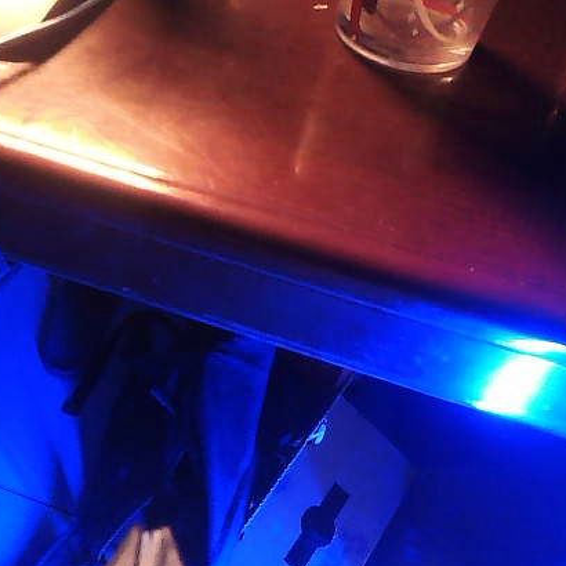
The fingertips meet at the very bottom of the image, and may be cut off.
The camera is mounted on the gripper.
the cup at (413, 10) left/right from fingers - Right: 10.1 centimeters
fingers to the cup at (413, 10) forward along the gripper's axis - 25.6 centimeters
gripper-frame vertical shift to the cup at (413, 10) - Up: 5.0 centimeters
